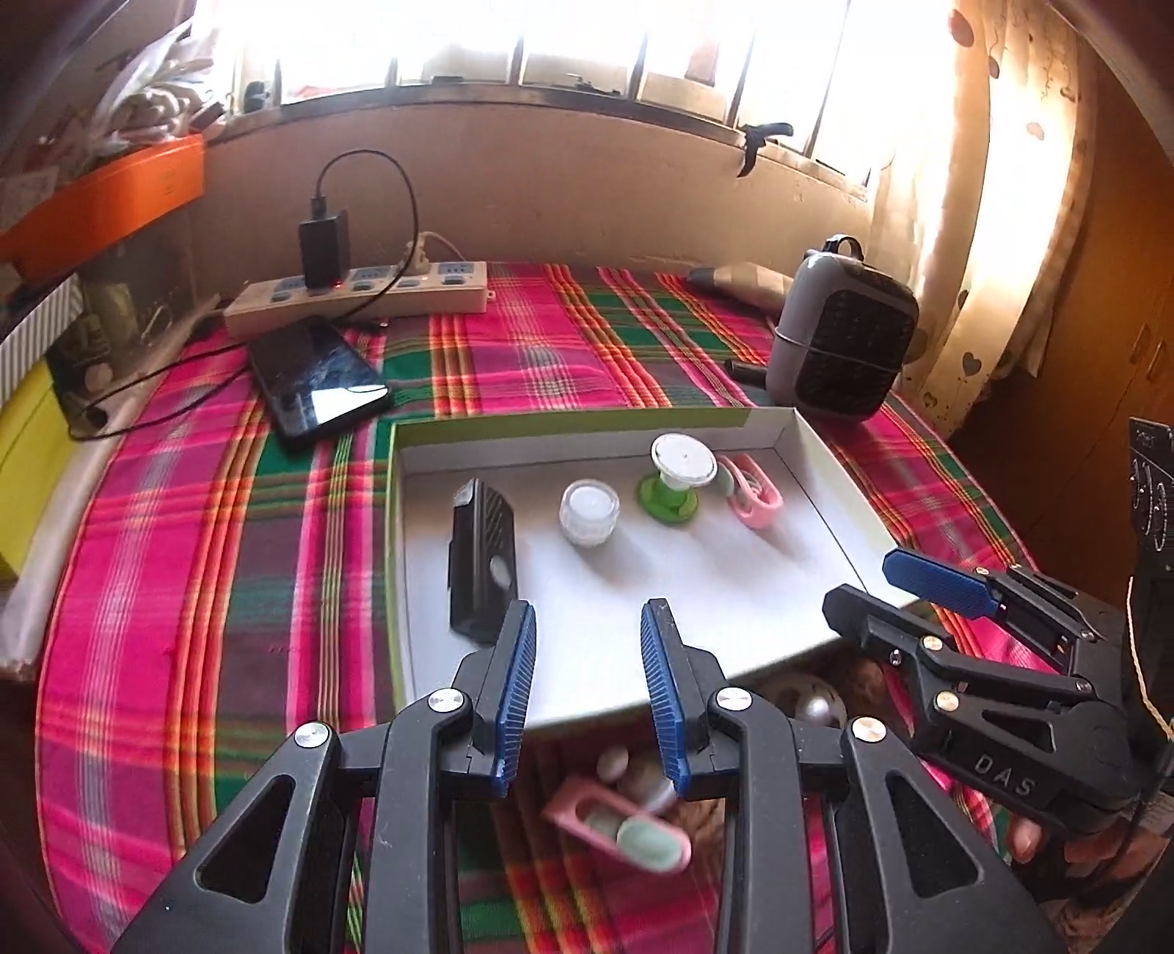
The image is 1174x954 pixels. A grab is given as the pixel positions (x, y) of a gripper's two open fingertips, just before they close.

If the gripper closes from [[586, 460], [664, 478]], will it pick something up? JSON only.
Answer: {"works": false, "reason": "misses"}

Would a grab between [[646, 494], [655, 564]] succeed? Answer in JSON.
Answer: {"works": false, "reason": "misses"}

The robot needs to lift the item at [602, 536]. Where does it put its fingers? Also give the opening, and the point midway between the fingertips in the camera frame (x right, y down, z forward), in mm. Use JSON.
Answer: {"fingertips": [[538, 510], [634, 534]], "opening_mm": 48, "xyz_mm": [-1, 11, 218]}

